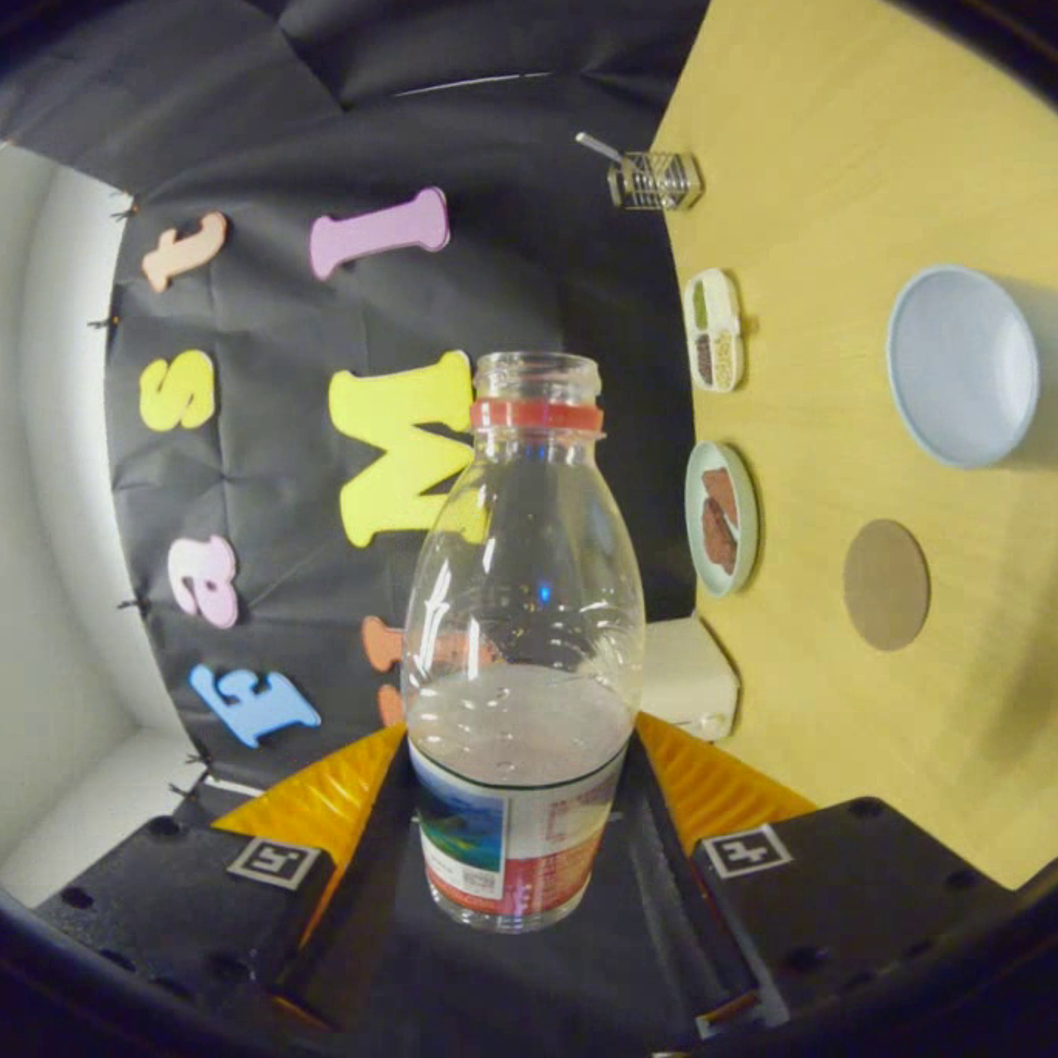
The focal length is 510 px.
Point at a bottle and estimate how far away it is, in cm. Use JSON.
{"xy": [525, 615], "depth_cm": 10.2}
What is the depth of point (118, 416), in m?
1.059
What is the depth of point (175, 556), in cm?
109.6
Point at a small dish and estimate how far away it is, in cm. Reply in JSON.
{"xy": [723, 542], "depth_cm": 57.2}
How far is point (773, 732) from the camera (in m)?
0.498
